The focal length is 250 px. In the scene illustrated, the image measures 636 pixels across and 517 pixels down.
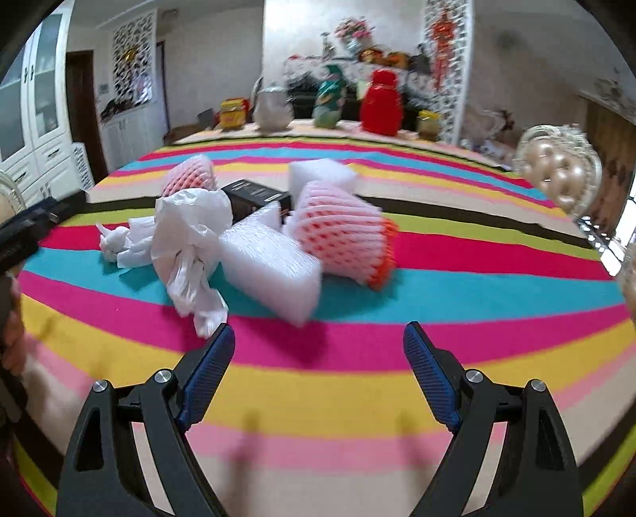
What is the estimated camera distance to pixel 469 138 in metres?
2.255

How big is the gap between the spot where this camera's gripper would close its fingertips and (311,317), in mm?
57

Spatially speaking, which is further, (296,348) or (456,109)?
(456,109)

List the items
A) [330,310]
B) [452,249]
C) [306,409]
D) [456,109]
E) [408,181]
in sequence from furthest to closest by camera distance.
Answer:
[456,109], [408,181], [452,249], [330,310], [306,409]

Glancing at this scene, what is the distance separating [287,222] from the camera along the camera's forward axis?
0.190 metres

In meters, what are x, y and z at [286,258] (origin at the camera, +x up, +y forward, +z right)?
(0.003, 0.158, -0.022)

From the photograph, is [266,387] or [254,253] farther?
[254,253]

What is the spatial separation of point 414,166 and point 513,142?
3.664m

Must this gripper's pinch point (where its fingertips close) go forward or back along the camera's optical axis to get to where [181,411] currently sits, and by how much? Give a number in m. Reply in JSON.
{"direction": "back", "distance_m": 0.071}

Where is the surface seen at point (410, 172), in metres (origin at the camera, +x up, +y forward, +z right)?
(0.186, 0.458, 0.187)

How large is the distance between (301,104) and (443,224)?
7.399 feet

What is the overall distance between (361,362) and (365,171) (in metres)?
0.370

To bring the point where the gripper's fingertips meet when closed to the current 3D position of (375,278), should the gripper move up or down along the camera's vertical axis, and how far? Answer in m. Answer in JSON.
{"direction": "up", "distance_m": 0.023}

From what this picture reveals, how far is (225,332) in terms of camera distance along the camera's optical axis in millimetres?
103

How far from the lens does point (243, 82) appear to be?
8.731 ft

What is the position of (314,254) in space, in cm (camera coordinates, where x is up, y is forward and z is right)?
(0.6, 18.2, -0.4)

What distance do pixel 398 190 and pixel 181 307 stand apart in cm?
35.5

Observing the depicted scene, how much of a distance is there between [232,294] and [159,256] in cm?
7.1

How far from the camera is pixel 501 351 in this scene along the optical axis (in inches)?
6.23

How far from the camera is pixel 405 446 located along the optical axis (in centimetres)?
11.1

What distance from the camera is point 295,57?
1775 mm

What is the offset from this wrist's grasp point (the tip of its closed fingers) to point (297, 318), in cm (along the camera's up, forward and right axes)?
(-0.3, 4.2, -1.7)

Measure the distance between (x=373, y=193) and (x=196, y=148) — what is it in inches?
20.55

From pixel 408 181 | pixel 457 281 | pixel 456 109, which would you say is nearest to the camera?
pixel 457 281

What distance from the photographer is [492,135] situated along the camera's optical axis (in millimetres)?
2379

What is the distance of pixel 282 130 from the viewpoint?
0.694 metres

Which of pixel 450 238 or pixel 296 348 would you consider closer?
pixel 296 348
